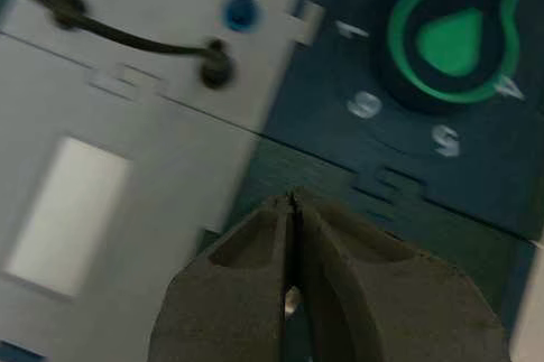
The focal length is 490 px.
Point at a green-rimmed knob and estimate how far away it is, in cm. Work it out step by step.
Pixel: (449, 50)
Edges: (388, 24), (519, 44)
Size in pixels = sqrt((519 - 388)^2 + (44 - 24)^2) = 133 px
True size: about 4.5 cm
Distance from the camera = focal length * true size / size in pixels = 490 * 4.5 / 133 = 16.6 cm
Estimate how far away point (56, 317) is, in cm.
15.8
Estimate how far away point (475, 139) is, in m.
0.177
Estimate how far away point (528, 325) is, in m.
0.253
